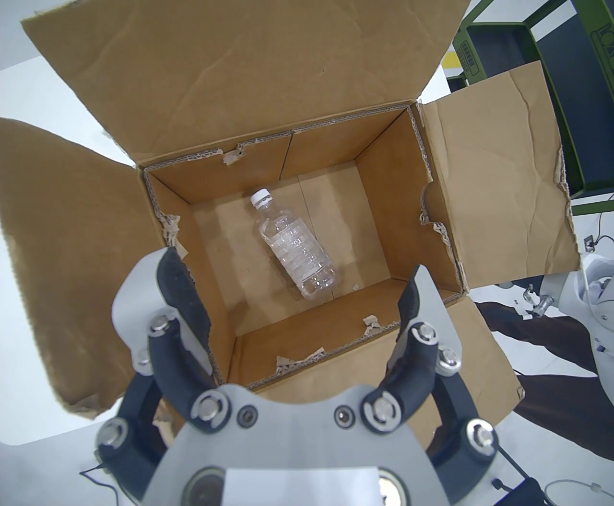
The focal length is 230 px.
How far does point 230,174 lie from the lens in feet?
0.93

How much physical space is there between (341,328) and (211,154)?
0.783ft

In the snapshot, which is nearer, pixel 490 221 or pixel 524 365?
pixel 490 221

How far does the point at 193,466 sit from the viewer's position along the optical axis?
4.9 cm

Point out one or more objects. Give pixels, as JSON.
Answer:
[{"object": "clear water bottle", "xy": [295, 249]}]

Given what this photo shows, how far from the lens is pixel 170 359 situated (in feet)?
0.24

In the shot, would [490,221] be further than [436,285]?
No

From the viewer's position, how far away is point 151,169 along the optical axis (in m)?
0.21

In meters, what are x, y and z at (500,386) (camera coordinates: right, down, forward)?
(0.210, 0.139, 0.224)

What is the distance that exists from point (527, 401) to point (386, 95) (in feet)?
3.04

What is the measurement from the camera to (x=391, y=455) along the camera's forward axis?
52mm

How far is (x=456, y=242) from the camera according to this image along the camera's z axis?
0.872 feet

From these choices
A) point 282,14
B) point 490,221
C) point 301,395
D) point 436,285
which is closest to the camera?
point 282,14

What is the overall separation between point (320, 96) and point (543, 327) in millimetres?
1074

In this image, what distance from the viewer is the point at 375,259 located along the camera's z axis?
41.3cm

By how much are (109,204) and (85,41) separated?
96 millimetres

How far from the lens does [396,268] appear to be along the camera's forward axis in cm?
39.0

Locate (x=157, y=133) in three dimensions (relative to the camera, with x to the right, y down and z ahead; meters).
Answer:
(-0.116, -0.099, 0.180)
